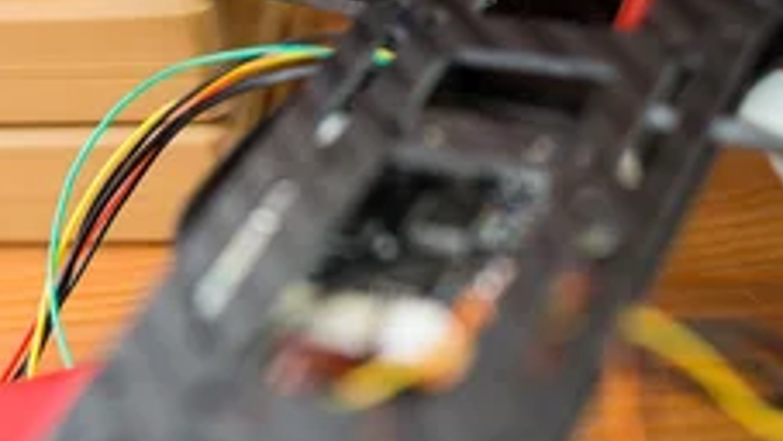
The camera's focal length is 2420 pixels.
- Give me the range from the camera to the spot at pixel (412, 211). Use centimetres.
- The spot at pixel (412, 211) sits about 29.1 cm away.
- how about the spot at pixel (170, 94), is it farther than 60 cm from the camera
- no
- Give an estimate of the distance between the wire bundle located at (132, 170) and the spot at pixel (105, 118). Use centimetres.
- About 0.9 cm.
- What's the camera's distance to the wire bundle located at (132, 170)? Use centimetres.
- Roughly 37.0 cm from the viewpoint.
